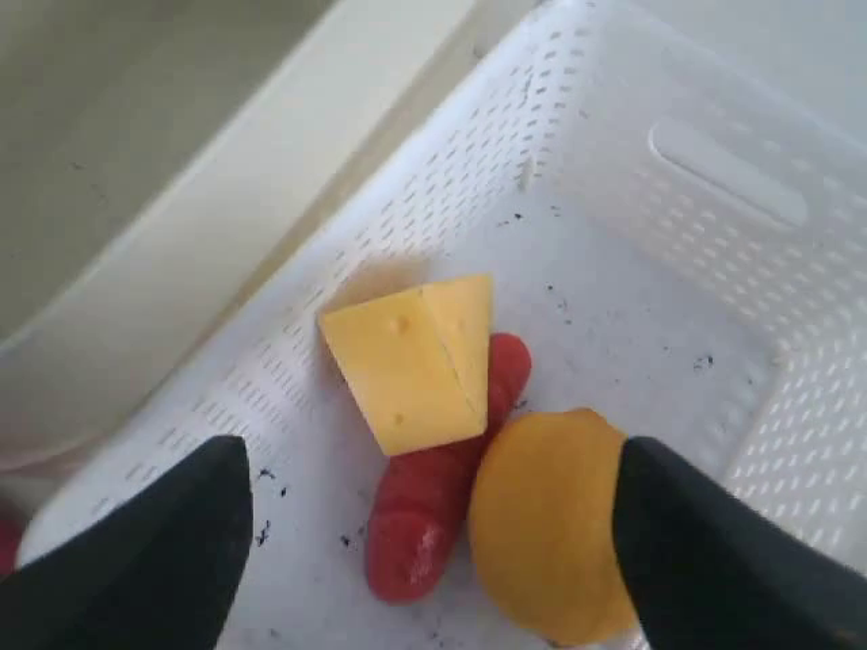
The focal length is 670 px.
(1) whats the distance to the yellow cheese wedge from the gripper fingers
Answer in a sentence.
Solution: The yellow cheese wedge sits 2.8 inches from the gripper's fingertips.
